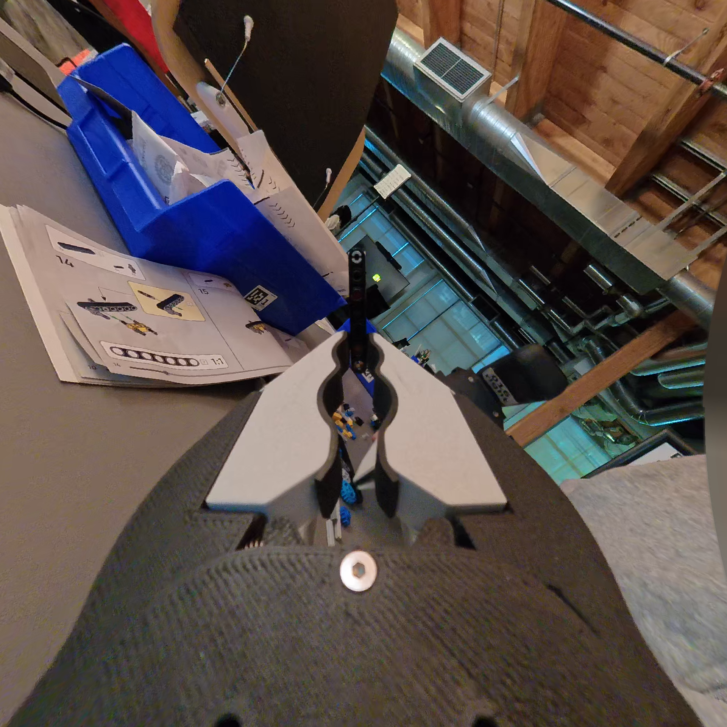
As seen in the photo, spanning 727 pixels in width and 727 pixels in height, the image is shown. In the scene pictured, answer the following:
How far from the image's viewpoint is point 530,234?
13.430ft

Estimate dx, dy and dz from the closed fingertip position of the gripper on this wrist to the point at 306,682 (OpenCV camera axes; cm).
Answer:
(-0.7, 5.6, -11.3)

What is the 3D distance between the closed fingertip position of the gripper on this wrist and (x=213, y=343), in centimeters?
13.9

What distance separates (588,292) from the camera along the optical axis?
3813mm

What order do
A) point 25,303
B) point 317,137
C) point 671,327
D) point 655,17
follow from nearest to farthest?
point 25,303
point 317,137
point 655,17
point 671,327

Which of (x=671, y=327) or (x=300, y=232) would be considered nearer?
(x=300, y=232)

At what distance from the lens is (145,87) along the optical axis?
30.9 cm

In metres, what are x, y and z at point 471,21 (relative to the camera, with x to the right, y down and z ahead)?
(1.085, -3.442, 3.072)

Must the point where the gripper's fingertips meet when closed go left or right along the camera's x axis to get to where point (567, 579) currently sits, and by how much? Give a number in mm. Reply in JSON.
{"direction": "right", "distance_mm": 35}

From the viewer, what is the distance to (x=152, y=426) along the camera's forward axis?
6.15 inches

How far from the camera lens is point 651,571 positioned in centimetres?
22.4

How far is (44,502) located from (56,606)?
3.2 cm

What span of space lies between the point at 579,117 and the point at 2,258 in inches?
162.18

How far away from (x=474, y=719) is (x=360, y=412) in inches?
19.51

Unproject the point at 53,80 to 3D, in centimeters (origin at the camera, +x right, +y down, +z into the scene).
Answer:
(-37.8, -34.5, 37.1)

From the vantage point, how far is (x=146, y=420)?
0.156 m

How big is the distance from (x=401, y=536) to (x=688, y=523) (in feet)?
0.775

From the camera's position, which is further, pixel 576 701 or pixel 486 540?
pixel 486 540

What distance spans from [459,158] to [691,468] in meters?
4.978

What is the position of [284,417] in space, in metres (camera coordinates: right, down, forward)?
(-0.022, 0.015, 0.086)

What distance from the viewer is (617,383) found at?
3.574m

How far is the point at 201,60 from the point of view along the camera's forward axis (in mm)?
323

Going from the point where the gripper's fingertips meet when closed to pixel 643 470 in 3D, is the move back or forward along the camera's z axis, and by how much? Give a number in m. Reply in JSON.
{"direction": "forward", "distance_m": 0.152}

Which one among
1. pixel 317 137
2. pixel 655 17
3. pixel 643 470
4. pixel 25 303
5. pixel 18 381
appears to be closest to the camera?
pixel 18 381

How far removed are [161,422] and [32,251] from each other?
0.378ft

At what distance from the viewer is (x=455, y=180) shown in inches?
182.52
